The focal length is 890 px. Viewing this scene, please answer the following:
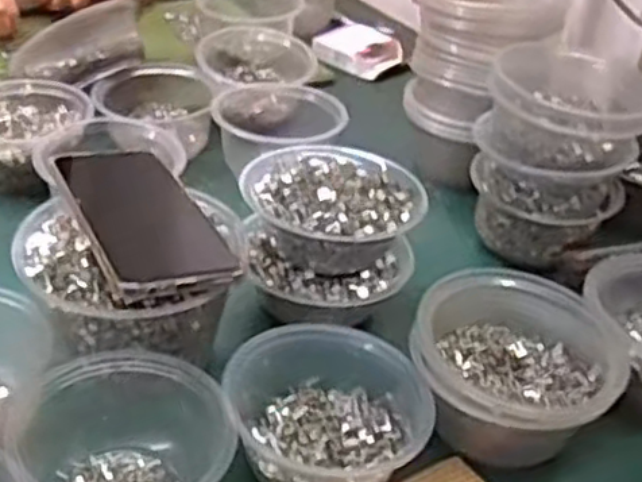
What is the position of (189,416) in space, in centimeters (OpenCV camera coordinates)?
(-7.2, 9.5, 48.0)

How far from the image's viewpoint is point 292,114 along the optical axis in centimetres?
86.4

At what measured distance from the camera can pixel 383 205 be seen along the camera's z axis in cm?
59.2

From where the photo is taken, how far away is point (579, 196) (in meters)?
0.67

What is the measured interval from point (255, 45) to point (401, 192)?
0.43 meters

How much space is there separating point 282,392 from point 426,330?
98 millimetres

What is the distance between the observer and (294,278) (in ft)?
1.94

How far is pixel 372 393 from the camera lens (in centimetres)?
53.9

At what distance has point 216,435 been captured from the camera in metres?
0.47

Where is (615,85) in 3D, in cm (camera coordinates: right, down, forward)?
(23.0, -12.3, 73.2)

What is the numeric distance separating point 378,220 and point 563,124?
0.547 feet

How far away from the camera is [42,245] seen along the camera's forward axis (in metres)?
0.53

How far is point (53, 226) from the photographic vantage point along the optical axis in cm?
54.4

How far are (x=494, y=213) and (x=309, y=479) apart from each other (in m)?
0.30

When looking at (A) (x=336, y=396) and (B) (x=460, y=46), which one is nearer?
(A) (x=336, y=396)

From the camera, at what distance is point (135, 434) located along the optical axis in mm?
520

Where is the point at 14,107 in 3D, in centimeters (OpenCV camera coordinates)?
(-27.3, -11.9, 76.8)

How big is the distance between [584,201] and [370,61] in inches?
14.57

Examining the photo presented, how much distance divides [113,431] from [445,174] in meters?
0.40
